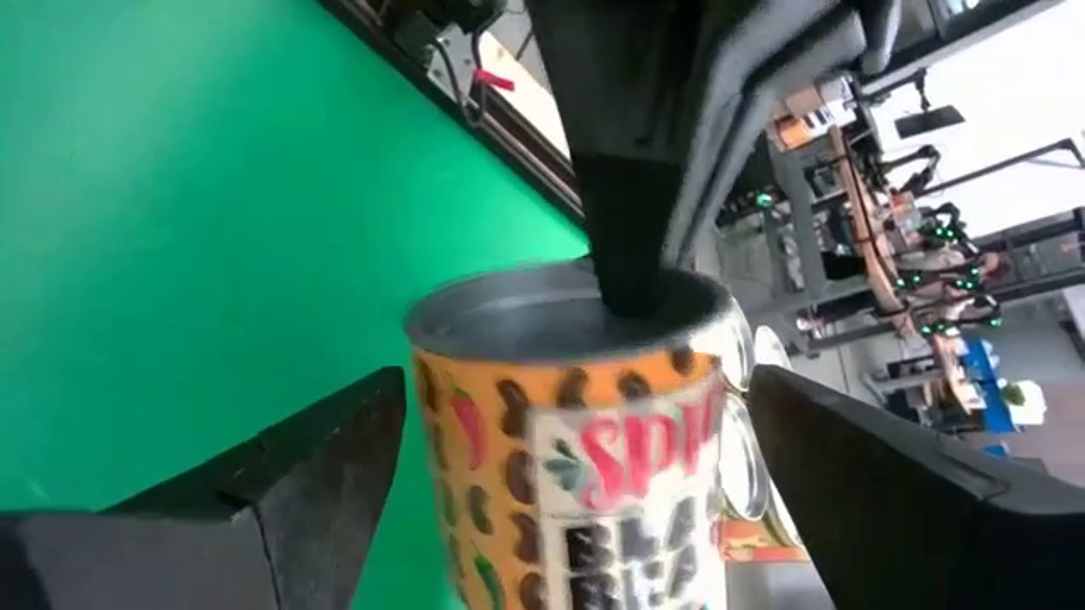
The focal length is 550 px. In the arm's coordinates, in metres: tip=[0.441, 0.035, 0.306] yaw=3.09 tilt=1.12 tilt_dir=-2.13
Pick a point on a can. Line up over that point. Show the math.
Can: at (573, 395)
Spot straight below the gripper: (591, 395)
Gap right in the picture ≈ -0.015 m
Gap up in the picture ≈ -0.007 m
Picture right, in the arm's axes = (cos(yaw), sin(yaw)) = (cos(3.09), sin(3.09)) = (-0.999, 0.052)
Picture up, in the arm's axes = (-sin(yaw), cos(yaw)) = (-0.052, -0.999)
Move = gap right · picture right + gap up · picture up = -0.015 · (-0.999, 0.052) + (-0.007) · (-0.052, -0.999) = (0.015, 0.006) m
New position = tip + move = (0.441, 0.035) + (0.015, 0.006) = (0.456, 0.041) m
Length of the move = √(0.015² + 0.006²) = 0.016 m
Lined up before the move (within 0.02 m)? 0.016 < 0.02, so yes
